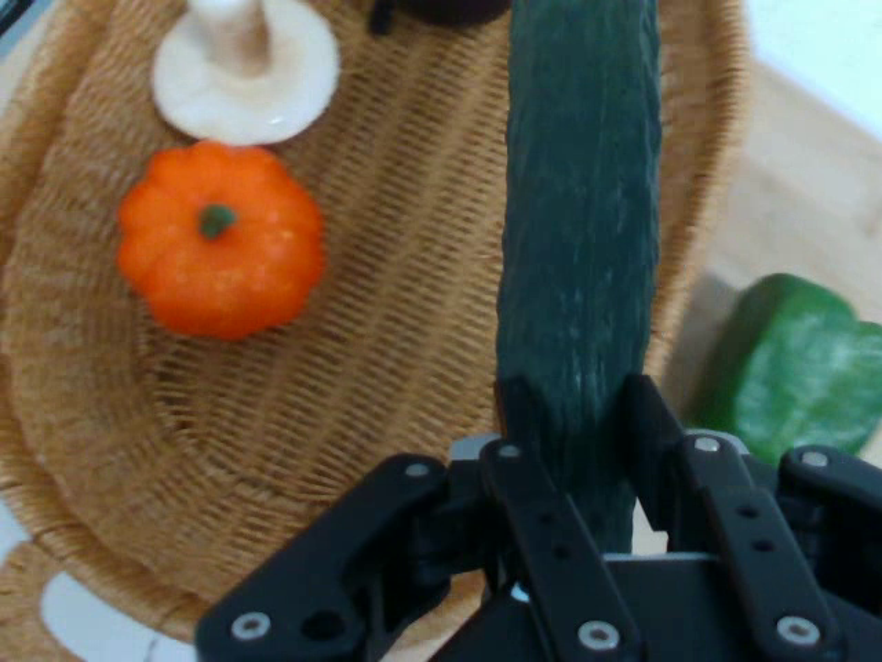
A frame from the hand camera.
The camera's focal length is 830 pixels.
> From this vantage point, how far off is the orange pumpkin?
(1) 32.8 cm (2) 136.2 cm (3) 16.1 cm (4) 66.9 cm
(1)
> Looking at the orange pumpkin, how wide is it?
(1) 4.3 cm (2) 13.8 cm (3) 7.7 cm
(3)
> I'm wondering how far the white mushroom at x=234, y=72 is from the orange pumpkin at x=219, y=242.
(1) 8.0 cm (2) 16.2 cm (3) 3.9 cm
(1)
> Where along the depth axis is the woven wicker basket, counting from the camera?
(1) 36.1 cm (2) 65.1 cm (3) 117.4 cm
(1)
